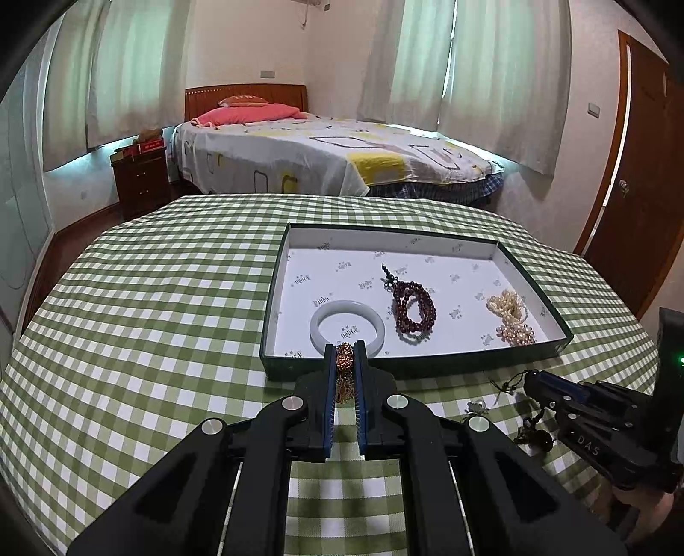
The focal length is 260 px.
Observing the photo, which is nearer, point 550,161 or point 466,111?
point 550,161

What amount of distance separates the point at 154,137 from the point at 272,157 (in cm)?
154.2

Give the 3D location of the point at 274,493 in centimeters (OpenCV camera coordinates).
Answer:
(-1.5, 4.5, 4.2)

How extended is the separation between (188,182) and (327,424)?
233.9cm

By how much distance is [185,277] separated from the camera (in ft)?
0.924

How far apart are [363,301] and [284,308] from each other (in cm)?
8.4

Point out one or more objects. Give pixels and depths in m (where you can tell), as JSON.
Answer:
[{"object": "gold-brown beaded ornament", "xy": [345, 356], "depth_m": 0.128}, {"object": "white bangle", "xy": [347, 326]}, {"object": "green tray", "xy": [427, 367], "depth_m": 0.199}, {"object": "checked tablecloth", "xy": [149, 299], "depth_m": 0.245}]

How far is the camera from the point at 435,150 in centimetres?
113.1

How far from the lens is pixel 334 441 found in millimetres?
164

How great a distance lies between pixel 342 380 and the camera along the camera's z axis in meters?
0.128

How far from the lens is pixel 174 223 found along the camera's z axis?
1.294 ft

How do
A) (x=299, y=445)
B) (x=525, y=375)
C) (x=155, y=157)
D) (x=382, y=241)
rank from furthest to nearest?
(x=155, y=157)
(x=382, y=241)
(x=525, y=375)
(x=299, y=445)

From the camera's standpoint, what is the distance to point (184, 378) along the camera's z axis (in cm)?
18.3

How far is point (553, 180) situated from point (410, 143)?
3.524 feet

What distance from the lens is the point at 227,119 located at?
154.9 cm

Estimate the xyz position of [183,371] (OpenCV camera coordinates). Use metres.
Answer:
(-0.141, 0.074, 0.188)

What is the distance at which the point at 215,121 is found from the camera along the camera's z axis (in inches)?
59.67
